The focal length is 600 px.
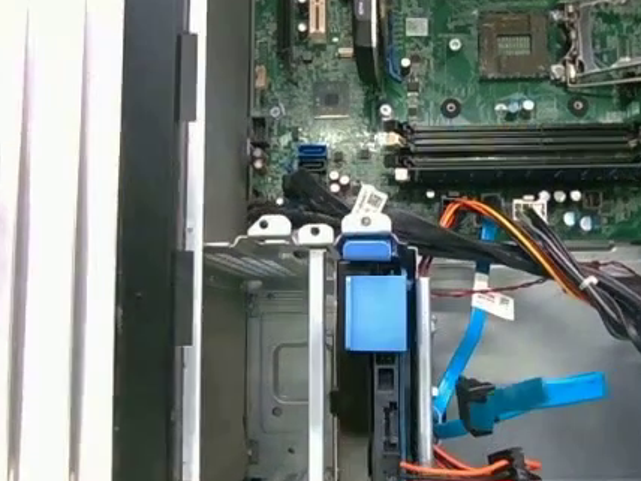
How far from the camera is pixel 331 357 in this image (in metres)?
0.212

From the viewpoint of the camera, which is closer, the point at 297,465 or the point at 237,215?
the point at 237,215

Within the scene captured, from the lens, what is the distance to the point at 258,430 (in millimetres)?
354

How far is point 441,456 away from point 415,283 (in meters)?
0.091

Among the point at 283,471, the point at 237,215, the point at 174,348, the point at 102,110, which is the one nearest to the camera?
the point at 174,348

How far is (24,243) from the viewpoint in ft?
1.305

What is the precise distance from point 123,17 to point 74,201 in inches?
8.37

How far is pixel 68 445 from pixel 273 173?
212 millimetres

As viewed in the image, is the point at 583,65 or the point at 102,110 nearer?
the point at 583,65

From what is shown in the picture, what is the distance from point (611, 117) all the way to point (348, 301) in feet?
0.757

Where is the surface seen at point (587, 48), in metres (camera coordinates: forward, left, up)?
(0.340, -0.155, 0.111)

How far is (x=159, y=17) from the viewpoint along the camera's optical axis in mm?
210

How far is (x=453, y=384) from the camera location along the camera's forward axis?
27.7 centimetres

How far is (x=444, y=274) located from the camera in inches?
13.78

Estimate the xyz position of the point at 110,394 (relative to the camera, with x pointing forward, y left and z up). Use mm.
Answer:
(376, 131, -97)

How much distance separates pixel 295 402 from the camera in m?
0.354

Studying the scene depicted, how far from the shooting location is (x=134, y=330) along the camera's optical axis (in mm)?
196

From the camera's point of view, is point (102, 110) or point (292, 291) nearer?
point (292, 291)

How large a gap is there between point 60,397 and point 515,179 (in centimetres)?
30.7

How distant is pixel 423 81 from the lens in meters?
0.359

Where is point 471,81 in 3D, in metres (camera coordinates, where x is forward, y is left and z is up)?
(0.355, -0.090, 0.094)

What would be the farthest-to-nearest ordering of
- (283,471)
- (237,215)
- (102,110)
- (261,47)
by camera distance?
(102,110)
(261,47)
(283,471)
(237,215)
